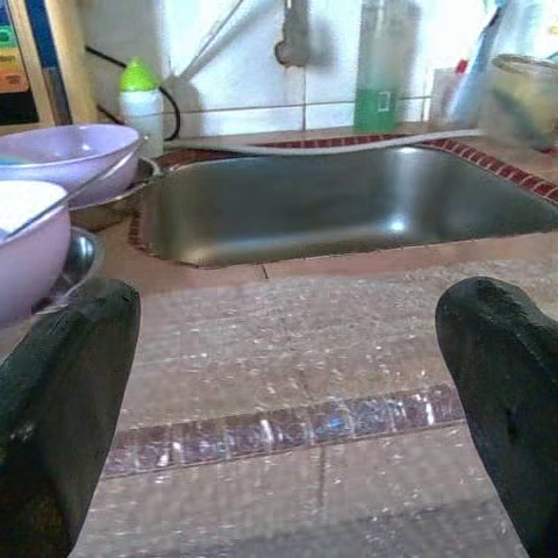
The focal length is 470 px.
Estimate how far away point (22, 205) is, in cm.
31.8
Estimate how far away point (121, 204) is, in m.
0.405
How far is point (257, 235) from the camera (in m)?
0.664
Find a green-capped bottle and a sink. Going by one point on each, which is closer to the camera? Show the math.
Green-capped bottle: at (144, 105), depth ≈ 55.0 cm
Sink: at (348, 205), depth ≈ 67.1 cm
Compare the depths: 55.0 < 67.1
Answer: green-capped bottle
